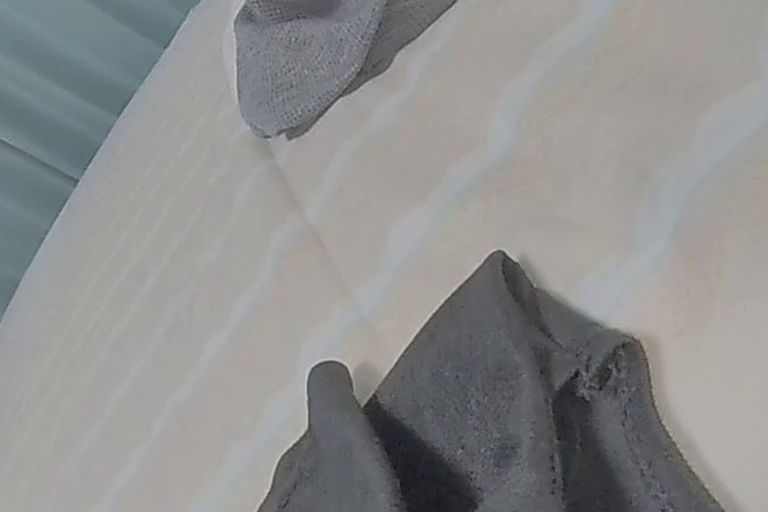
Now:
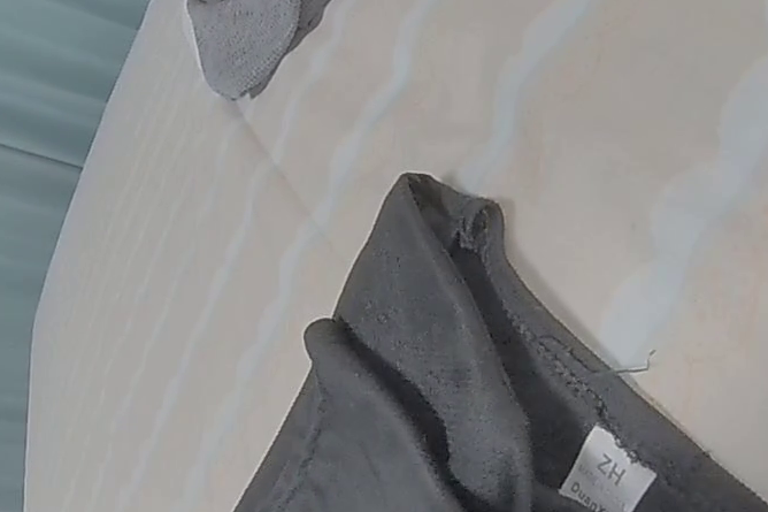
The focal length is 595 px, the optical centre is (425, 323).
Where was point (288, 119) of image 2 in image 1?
[334, 171]
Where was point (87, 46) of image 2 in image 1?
[108, 56]
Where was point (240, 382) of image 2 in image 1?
[227, 479]
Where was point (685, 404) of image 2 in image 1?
out of view
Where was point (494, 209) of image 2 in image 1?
[634, 350]
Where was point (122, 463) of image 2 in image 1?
out of view
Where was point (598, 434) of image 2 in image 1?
out of view
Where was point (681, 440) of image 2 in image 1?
out of view
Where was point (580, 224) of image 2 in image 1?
out of view
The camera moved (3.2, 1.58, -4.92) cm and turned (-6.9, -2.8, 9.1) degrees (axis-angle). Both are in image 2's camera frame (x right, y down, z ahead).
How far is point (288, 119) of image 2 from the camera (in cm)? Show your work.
Match in image 1: (334, 171)
Lens distortion: too large to triangulate
Estimated depth ≈ 30.5 cm
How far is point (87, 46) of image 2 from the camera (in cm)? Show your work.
Match in image 1: (108, 56)
Lens distortion: too large to triangulate
Estimated depth ≈ 130.5 cm
